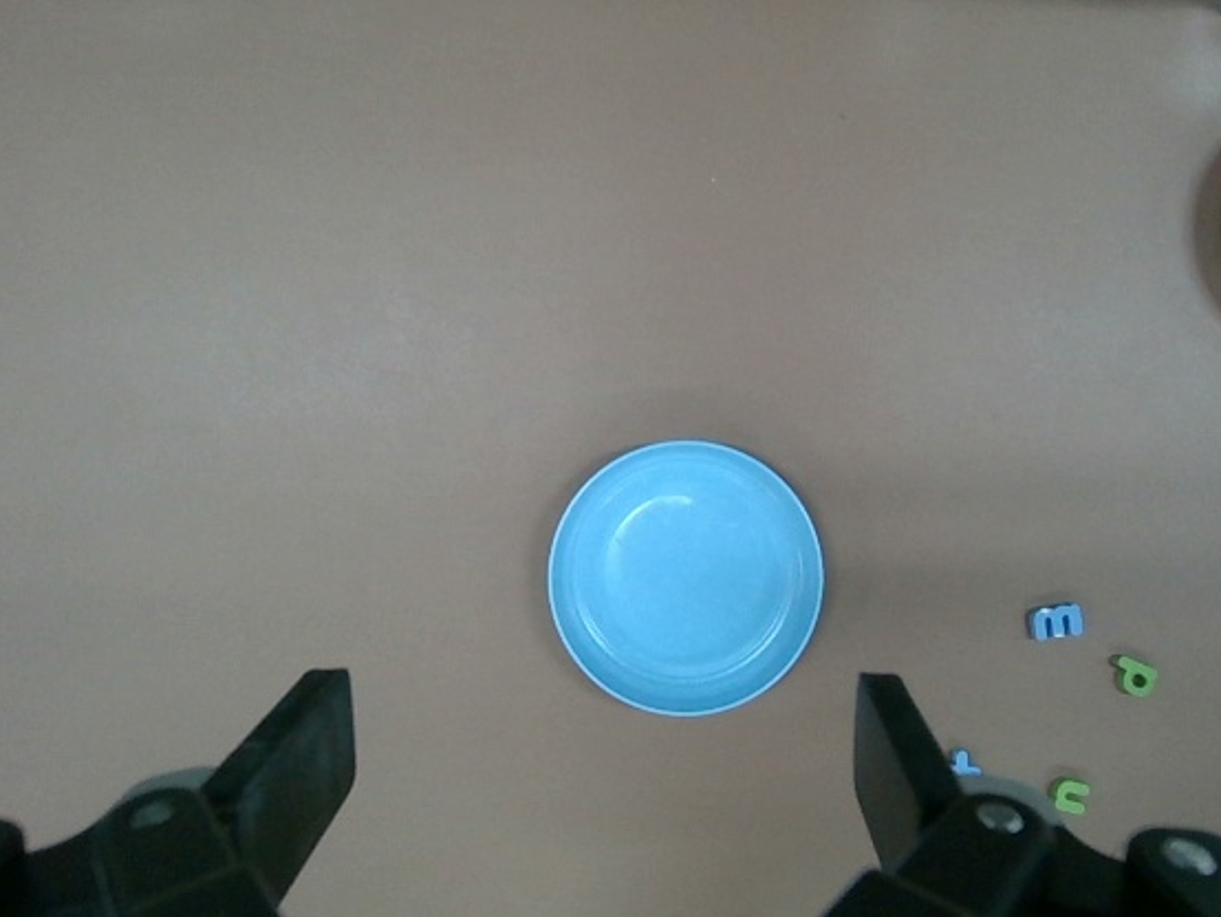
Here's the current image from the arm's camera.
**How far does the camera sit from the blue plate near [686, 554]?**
63.8 centimeters

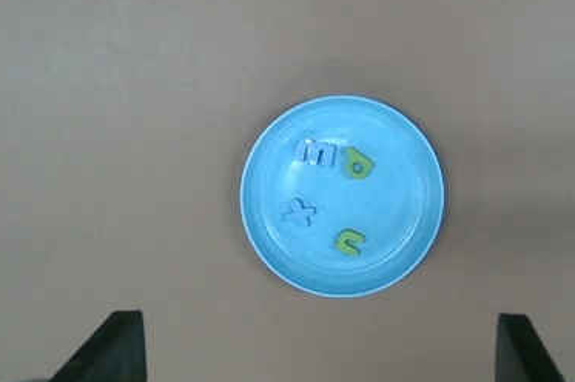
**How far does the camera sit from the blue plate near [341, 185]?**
60.4 centimeters

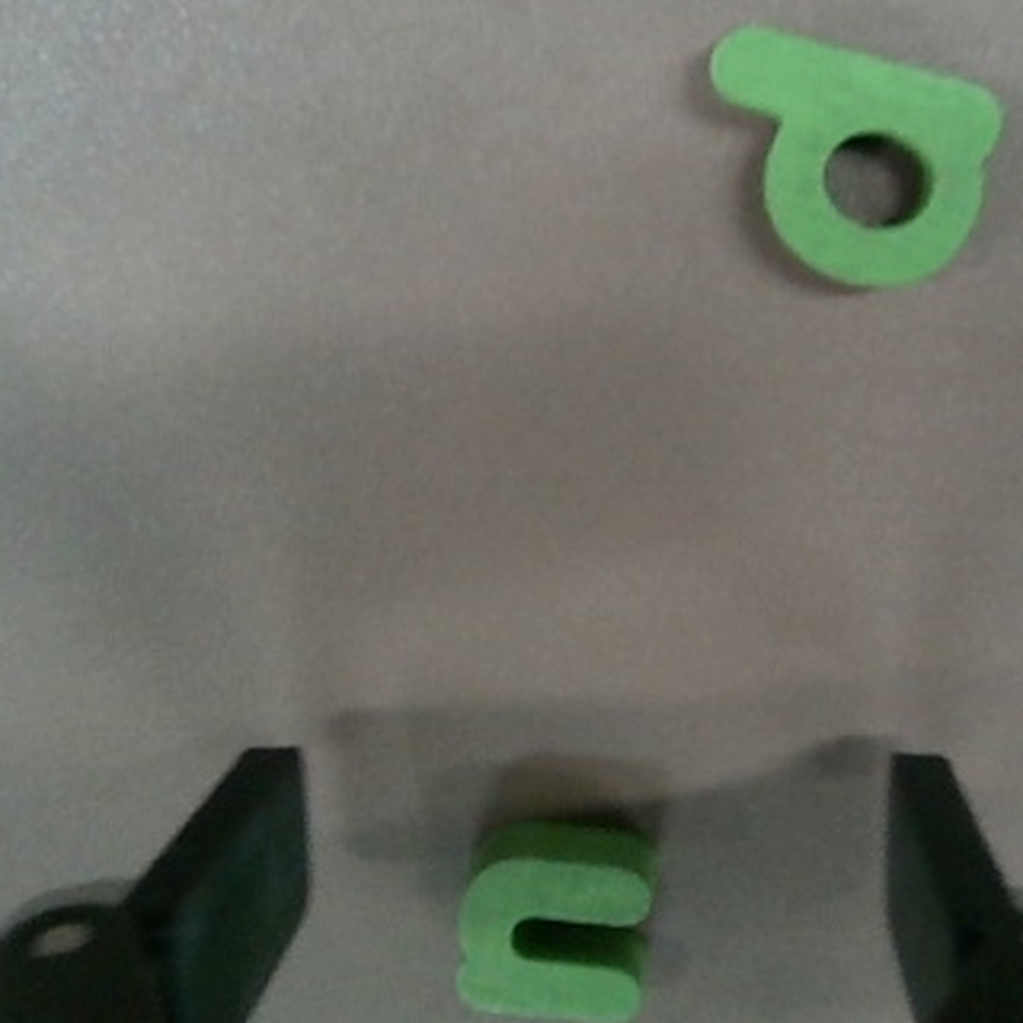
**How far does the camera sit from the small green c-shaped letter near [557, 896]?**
15.2 centimeters

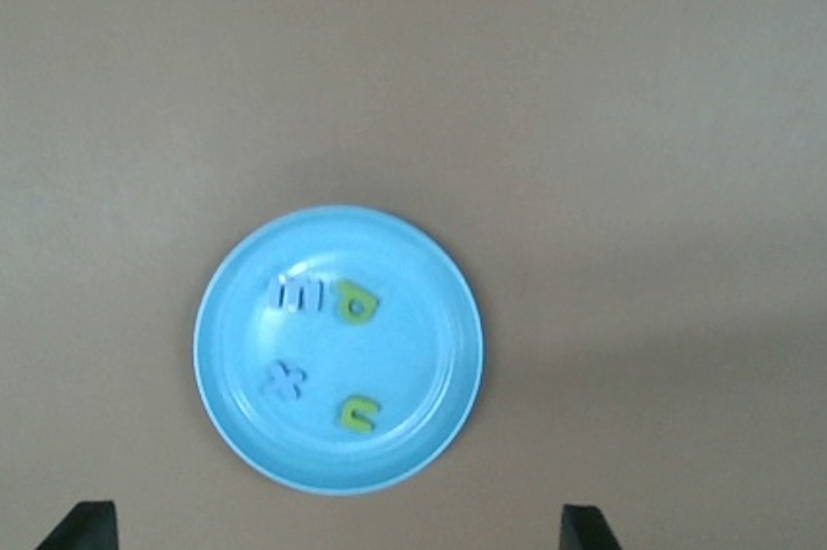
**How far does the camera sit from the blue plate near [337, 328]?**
53.7 centimeters

